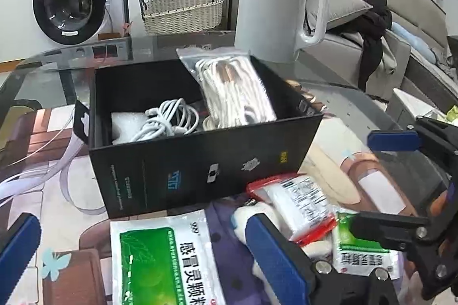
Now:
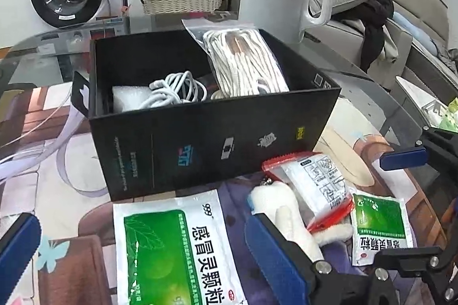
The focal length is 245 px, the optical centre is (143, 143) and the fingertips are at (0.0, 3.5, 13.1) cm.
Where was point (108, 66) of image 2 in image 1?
[107, 94]
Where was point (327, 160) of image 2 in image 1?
[309, 182]
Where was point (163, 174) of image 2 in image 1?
[155, 196]
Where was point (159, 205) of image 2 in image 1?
[152, 223]
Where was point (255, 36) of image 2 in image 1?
[244, 64]
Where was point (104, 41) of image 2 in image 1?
[103, 71]
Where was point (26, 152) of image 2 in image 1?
[32, 172]
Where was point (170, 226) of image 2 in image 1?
[160, 241]
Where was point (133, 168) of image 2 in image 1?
[127, 191]
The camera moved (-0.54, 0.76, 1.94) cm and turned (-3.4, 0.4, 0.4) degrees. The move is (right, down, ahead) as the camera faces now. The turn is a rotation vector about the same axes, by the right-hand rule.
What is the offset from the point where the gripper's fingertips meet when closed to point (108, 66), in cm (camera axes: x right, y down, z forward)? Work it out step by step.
Match in image 1: (107, 94)
Lens distortion: too large to triangulate
Depth by eye ≈ 21.5 cm
Right of the camera ≈ -3.2 cm
Down from the camera ≈ -7.1 cm
From the fingertips = (right, down, depth) - fingertips = (-3.2, -7.1, 21.5) - (0.0, 3.5, 13.1) = (-3.2, -10.6, 8.4) cm
Between the fingers? no
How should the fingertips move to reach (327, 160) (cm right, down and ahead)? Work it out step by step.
Match in image 1: (309, 182)
Lens distortion: too large to triangulate
Depth by eye ≈ 15.0 cm
Right of the camera ≈ 14.2 cm
Down from the camera ≈ 1.3 cm
From the fingertips = (right, down, depth) - fingertips = (14.2, 1.3, 15.0) - (0.0, 3.5, 13.1) = (14.2, -2.2, 1.9) cm
Between the fingers? no
